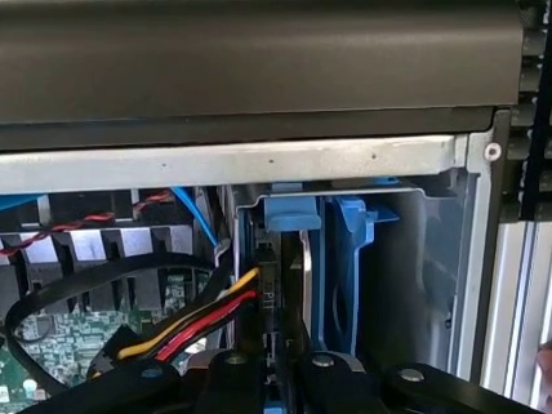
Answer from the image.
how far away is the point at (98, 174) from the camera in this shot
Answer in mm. approx. 130 millimetres
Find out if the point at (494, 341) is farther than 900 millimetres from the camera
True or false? false
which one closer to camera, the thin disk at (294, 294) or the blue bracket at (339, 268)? the thin disk
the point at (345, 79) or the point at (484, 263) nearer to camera the point at (345, 79)
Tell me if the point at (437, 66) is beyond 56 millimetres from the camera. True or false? true
